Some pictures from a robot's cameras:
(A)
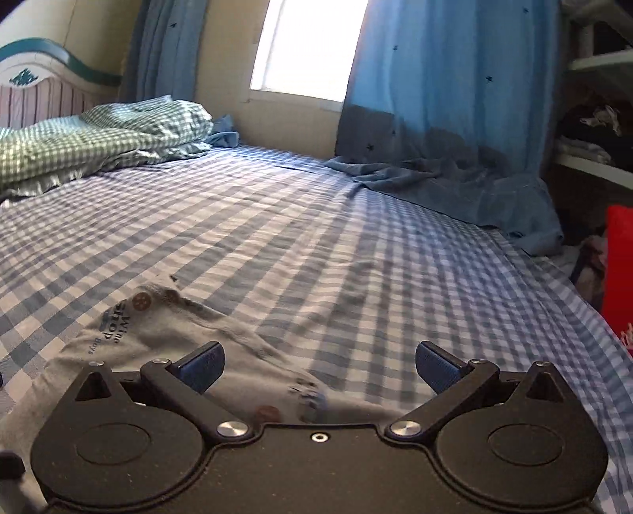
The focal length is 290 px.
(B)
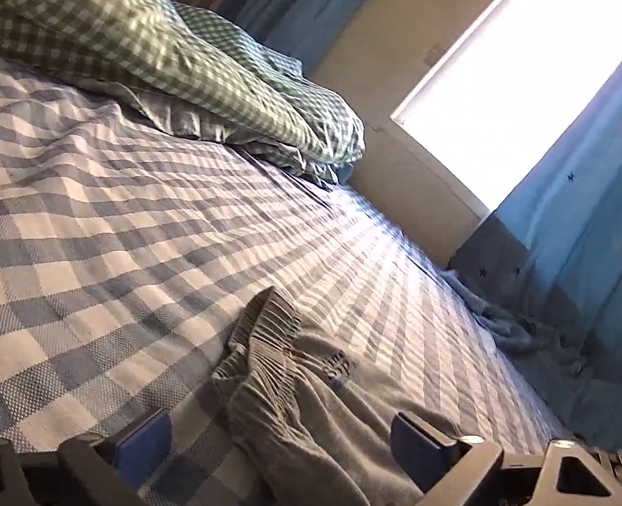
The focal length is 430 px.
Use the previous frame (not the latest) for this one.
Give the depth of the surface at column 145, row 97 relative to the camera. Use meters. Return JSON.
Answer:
{"estimate_m": 1.109}
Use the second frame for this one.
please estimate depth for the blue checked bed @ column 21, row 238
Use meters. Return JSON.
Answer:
{"estimate_m": 0.156}
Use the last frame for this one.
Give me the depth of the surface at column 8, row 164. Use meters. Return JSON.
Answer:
{"estimate_m": 0.202}
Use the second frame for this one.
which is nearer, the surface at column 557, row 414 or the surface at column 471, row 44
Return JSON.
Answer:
{"estimate": "surface at column 557, row 414"}
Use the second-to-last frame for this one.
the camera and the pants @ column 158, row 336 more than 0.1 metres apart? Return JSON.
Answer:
{"estimate": true}
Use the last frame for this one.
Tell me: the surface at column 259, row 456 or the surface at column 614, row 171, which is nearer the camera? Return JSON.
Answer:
{"estimate": "surface at column 259, row 456"}
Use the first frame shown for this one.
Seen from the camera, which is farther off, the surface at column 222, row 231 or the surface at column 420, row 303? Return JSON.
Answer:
{"estimate": "surface at column 222, row 231"}
